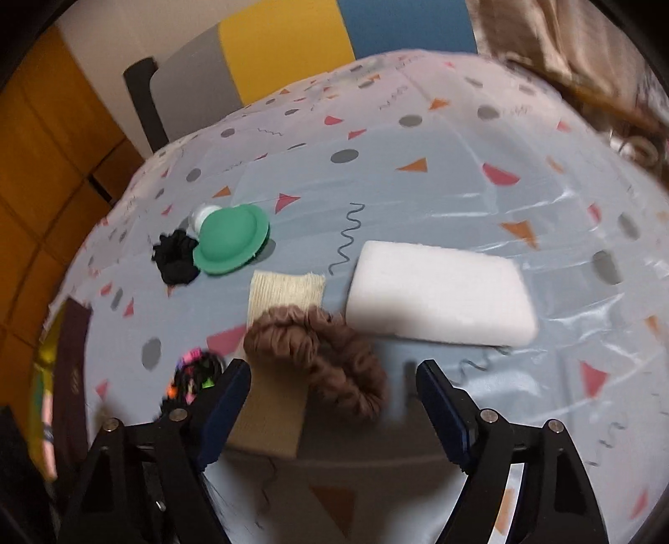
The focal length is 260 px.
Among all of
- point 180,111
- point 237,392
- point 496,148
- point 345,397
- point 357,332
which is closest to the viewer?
point 237,392

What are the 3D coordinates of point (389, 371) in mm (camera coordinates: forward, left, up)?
(132, -31, -43)

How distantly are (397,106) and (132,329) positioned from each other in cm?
41.5

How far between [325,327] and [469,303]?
7.4cm

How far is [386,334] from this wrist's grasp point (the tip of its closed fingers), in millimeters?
34

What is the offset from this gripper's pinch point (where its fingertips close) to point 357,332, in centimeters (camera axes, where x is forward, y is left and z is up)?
(0.6, -1.2, 1.5)

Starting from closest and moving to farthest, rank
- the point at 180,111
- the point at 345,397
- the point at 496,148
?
the point at 345,397 < the point at 496,148 < the point at 180,111

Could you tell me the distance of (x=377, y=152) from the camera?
234mm

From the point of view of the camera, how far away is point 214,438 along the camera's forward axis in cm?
6.9

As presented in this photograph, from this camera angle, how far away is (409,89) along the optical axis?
27.3 centimetres

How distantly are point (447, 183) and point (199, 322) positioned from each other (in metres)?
0.233

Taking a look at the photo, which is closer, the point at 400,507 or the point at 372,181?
the point at 400,507

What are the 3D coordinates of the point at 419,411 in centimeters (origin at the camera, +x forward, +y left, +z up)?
(11.7, -4.5, -6.1)

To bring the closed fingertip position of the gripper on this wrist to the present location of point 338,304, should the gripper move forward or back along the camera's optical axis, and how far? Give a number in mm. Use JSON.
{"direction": "forward", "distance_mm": 32}

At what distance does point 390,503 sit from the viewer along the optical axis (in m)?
0.095

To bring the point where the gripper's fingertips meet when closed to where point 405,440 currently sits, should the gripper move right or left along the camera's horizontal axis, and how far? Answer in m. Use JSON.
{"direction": "right", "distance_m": 0.036}

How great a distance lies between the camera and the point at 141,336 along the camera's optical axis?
0.195 metres

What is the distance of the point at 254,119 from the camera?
1.418 ft

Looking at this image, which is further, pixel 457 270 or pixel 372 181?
pixel 372 181

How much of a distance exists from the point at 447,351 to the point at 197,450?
0.126 metres

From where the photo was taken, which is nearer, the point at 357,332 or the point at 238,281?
the point at 357,332

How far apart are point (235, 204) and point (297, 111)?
0.978ft

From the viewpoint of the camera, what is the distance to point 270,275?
145mm

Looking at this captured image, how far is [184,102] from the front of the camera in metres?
0.610

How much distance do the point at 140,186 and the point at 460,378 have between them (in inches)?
27.11

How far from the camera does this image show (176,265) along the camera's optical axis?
197mm

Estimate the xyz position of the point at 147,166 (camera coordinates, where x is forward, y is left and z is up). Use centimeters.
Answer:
(58.4, 58.7, 39.7)
